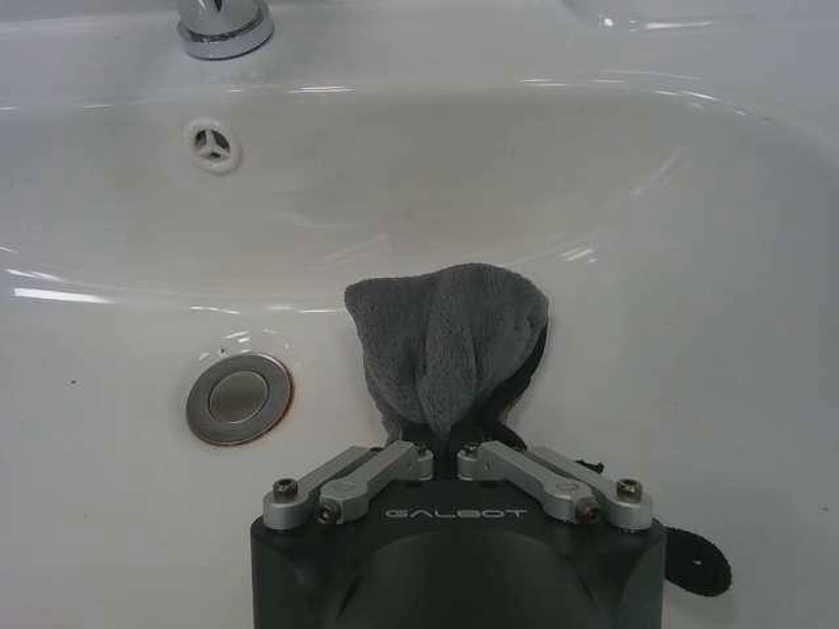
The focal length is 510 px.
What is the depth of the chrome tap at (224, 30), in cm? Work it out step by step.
True size: about 4.9 cm
Opposite edges: (178, 30), (273, 30)
Size in the image = 273 - 178 = 95 px
Distance from the camera = focal length * true size / size in the image = 510 * 4.9 / 95 = 26.3 cm
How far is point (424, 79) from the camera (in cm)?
24.3
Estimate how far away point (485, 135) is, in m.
0.25
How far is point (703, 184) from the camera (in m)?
0.22
